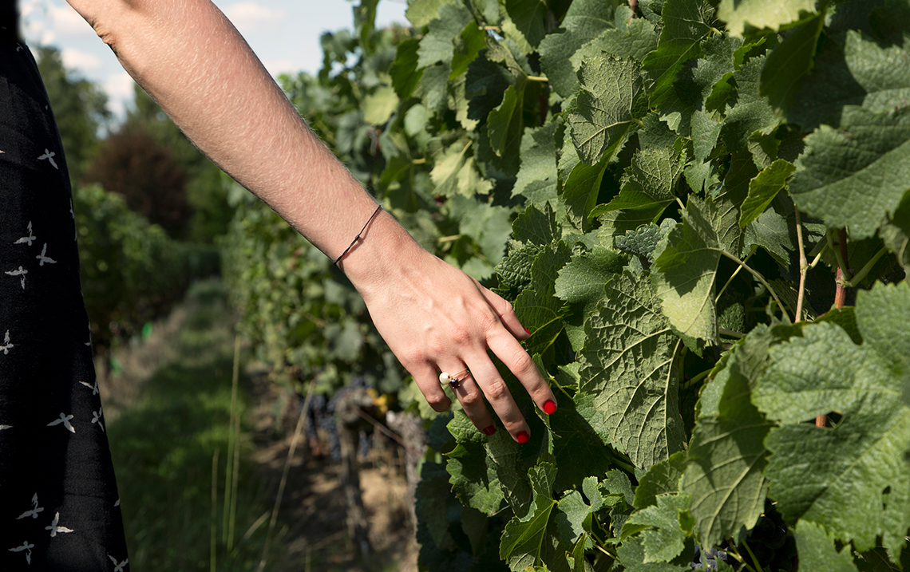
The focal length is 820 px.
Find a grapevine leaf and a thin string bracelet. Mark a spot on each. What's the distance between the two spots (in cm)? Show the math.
Grapevine leaf: at (730, 443), depth ≈ 46.2 cm
Thin string bracelet: at (358, 234), depth ≈ 58.7 cm
Offset in the image plane ≈ 25.7 cm
Depth offset = 58.7 - 46.2 = 12.5 cm
Straight-line distance = √(offset in the image plane² + depth offset²) = √(25.7² + 12.5²) = 28.6 cm
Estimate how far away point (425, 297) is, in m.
0.57
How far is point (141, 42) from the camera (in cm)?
60.1
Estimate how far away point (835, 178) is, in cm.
43.0
